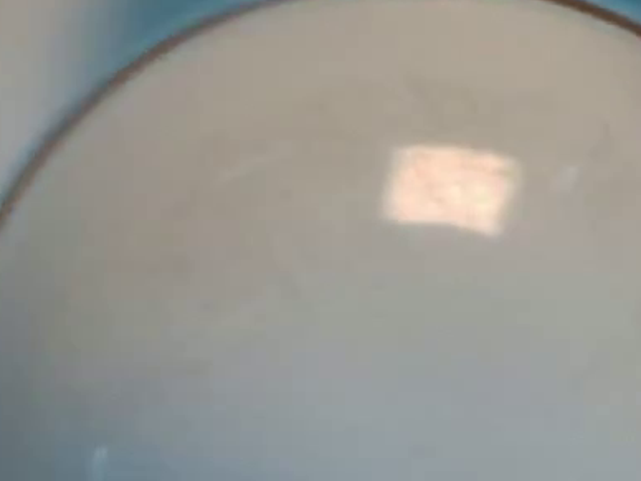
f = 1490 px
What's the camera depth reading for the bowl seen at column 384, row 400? 22.2 centimetres
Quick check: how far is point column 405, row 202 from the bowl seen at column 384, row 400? 3.0 centimetres
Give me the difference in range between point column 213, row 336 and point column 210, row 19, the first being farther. 4.0 centimetres
